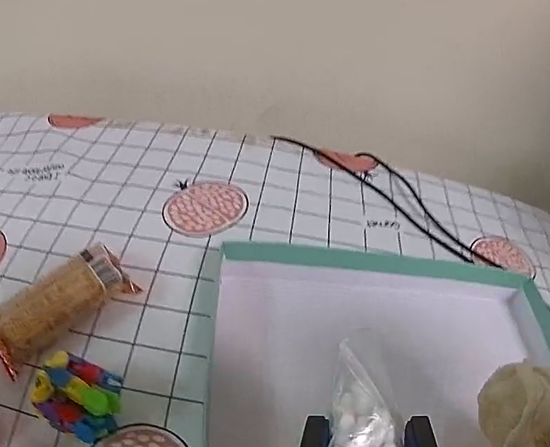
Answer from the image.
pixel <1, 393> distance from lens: 20.0 cm
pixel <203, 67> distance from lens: 44.4 cm
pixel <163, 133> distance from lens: 42.0 cm
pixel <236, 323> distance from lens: 25.4 cm
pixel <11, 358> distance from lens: 20.5 cm
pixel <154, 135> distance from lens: 41.5 cm
